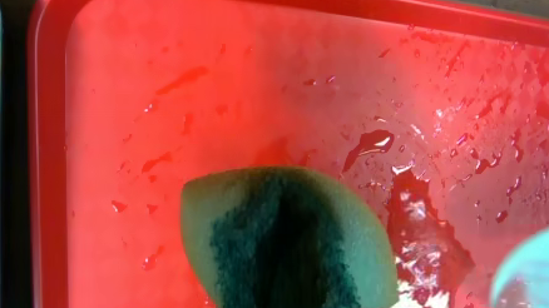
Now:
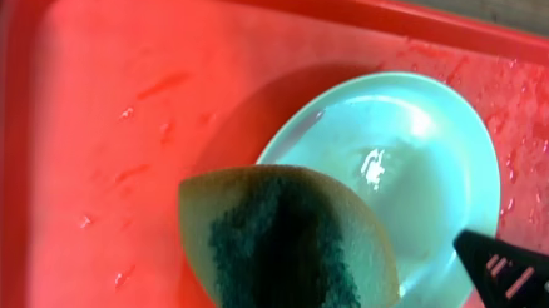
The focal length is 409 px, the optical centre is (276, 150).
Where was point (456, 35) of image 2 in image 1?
[457, 21]
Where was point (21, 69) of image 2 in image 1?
[54, 71]
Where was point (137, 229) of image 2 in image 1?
[162, 215]
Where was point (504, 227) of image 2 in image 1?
[511, 205]
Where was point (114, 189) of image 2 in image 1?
[140, 178]
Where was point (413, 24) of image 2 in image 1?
[413, 12]
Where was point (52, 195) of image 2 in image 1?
[85, 186]
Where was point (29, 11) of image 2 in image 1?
[59, 18]
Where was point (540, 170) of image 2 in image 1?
[546, 149]
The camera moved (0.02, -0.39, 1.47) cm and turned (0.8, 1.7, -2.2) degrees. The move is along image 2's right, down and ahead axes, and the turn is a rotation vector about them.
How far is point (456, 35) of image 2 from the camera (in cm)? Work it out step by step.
In image 1: (457, 21)
Lens distortion: small
Without the rotation = (457, 21) rotated by (-0.8, -1.7, 2.2) degrees = (447, 36)
Disparity in x = 447 - 456 = -9 px, too small to triangulate
Estimated depth ≈ 24.4 cm
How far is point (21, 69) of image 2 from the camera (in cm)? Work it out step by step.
In image 1: (54, 71)
Lens distortion: small
Without the rotation = (54, 71) rotated by (-0.8, -1.7, 2.2) degrees = (42, 67)
Disparity in x = 42 - 21 = 21 px
Pixels from centre = 42 - 276 = -234 px
Depth = (focal length × move right - pixels from centre × move ahead) / disparity = (409 × 0.02 - (-234) × 1.47) / 21 = (8.18 - (-343.98)) / 21 = 352.16 / 21 = 16.8 cm
